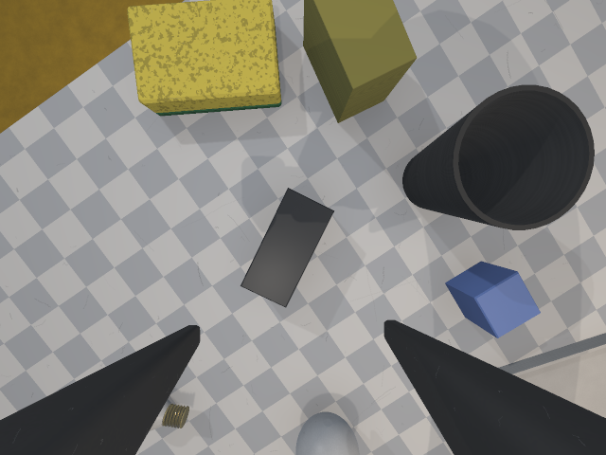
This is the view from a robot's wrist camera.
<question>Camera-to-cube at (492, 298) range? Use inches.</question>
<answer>7.5</answer>
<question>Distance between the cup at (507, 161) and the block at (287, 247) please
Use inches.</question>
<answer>7.0</answer>
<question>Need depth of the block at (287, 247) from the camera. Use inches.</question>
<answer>7.4</answer>
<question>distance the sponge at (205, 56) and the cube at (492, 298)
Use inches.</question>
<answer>11.7</answer>
